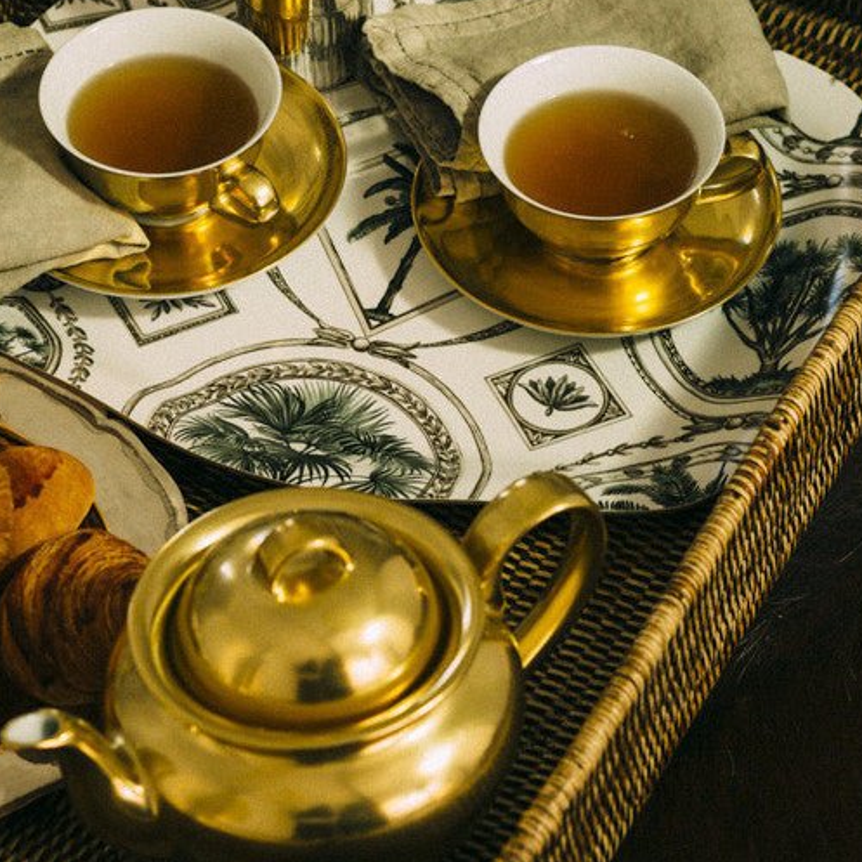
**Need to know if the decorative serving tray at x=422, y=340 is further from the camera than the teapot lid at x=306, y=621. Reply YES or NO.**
YES

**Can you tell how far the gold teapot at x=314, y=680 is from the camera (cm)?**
approximately 69.5 cm

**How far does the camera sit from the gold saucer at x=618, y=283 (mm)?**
approximately 928 mm

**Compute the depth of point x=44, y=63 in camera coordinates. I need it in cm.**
approximately 97.0 cm

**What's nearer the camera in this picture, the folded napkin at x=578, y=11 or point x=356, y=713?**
point x=356, y=713

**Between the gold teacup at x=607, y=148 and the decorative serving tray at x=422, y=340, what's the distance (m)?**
approximately 0.118 m

